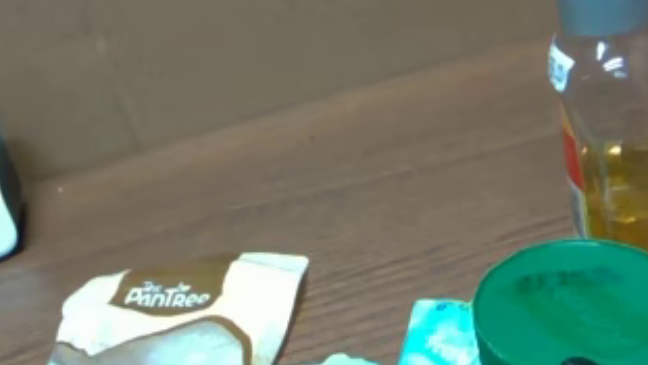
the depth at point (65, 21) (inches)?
Approximately 22.7 inches.
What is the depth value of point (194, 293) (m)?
I'd say 0.398 metres.
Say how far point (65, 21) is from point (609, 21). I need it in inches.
It's about 18.4 inches.
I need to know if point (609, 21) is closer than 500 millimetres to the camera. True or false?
True.
